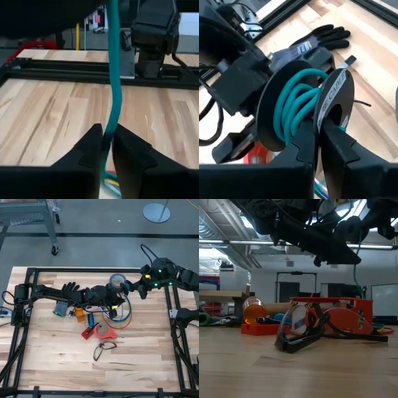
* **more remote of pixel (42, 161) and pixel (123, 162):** pixel (42, 161)
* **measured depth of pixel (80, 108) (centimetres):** 37.3
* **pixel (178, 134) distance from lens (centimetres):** 32.4
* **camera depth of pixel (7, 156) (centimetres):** 28.2
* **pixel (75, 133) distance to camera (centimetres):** 32.3
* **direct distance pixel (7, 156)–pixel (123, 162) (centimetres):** 27.1
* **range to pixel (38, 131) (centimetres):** 32.4
